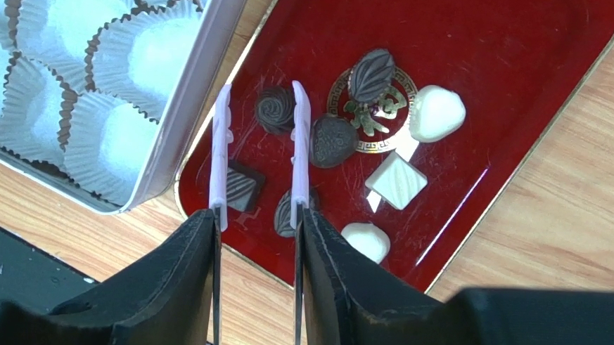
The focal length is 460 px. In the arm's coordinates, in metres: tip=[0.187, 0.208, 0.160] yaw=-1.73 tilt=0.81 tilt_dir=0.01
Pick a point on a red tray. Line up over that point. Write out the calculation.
Red tray: at (445, 2)
Going straight down, the gripper lands at: (295, 175)
Gap right in the picture ≈ 0.088 m
Gap up in the picture ≈ 0.102 m
Picture right, in the arm's axes = (cos(yaw), sin(yaw)) = (cos(-1.73), sin(-1.73)) = (-0.159, -0.987)
Picture up, in the arm's axes = (-sin(yaw), cos(yaw)) = (0.987, -0.159)
Move = gap right · picture right + gap up · picture up = 0.088 · (-0.159, -0.987) + 0.102 · (0.987, -0.159) = (0.087, -0.103) m
New position = tip + move = (0.187, 0.208) + (0.087, -0.103) = (0.274, 0.105) m
Distance to move = √(0.087² + (-0.103)²) = 0.135 m
Lined up before moving (within 0.02 m)? 0.135 ≥ 0.02, so no
